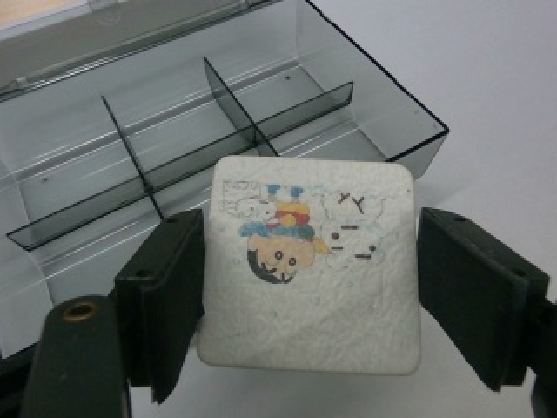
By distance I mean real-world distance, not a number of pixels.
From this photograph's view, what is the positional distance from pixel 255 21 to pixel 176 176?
0.10 metres

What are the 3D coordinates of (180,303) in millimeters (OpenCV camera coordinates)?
(-19, 19, 74)

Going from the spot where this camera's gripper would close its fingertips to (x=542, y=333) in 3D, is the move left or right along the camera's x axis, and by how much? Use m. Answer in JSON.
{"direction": "right", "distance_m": 0.035}

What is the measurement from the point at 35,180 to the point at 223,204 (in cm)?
15.8

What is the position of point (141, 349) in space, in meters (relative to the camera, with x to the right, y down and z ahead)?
(-0.024, 0.025, 0.066)

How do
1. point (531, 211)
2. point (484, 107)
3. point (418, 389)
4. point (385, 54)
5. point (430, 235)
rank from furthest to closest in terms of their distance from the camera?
point (385, 54)
point (484, 107)
point (531, 211)
point (418, 389)
point (430, 235)

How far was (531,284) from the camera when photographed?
0.206 feet

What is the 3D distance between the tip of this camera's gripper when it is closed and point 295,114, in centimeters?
10.1

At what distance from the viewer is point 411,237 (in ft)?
0.30

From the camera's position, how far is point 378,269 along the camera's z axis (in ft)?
0.30

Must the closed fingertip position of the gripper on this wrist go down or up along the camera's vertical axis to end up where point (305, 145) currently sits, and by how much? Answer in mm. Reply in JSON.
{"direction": "up", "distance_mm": 43}

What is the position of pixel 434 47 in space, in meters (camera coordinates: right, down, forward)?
(0.105, -0.109, 0.254)

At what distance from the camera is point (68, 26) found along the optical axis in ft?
0.88

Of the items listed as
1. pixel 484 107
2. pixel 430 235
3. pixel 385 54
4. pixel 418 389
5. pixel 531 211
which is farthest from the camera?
pixel 385 54

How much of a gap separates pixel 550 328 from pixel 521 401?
4.43 inches

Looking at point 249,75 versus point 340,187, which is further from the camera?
point 249,75

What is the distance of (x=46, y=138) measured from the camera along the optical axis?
0.20 m

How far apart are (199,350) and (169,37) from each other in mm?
168

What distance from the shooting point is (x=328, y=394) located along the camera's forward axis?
0.15 metres

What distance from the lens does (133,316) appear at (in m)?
0.07

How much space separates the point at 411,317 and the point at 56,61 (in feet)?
0.89

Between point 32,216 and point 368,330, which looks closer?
point 368,330

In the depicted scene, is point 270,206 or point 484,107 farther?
point 484,107

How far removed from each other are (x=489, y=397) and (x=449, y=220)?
10.4 centimetres

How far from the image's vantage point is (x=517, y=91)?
0.23 m

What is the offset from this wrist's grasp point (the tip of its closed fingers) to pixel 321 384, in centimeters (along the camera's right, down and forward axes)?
(0.7, 6.2, 3.7)

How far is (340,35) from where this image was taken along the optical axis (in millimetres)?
192
